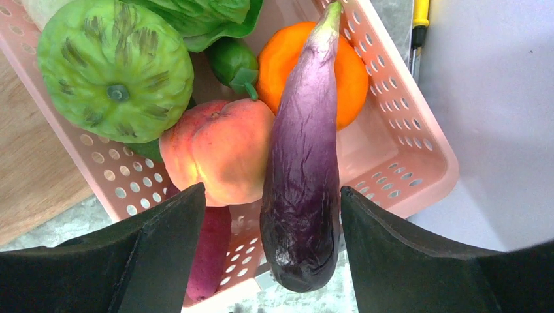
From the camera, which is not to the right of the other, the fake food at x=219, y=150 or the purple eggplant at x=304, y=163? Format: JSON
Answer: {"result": "the fake food"}
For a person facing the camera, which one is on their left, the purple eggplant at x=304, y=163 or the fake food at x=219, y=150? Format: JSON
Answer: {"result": "the purple eggplant"}
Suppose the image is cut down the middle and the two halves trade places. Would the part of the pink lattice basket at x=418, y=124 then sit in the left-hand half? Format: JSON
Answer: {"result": "yes"}
